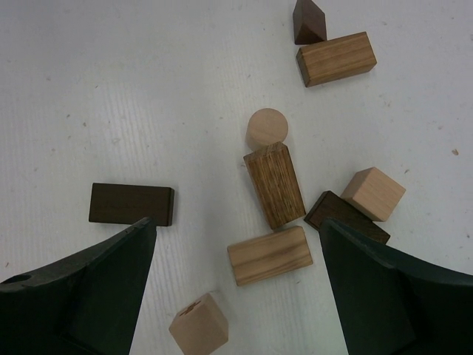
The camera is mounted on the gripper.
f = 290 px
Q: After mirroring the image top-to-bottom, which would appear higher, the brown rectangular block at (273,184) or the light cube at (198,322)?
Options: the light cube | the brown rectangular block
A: the light cube
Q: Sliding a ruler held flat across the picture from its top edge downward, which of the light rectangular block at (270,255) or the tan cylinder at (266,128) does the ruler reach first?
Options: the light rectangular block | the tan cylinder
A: the tan cylinder
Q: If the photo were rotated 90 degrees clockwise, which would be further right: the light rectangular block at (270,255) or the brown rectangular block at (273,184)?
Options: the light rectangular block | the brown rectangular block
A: the brown rectangular block
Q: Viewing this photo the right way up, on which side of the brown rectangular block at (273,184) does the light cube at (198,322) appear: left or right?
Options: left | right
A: left
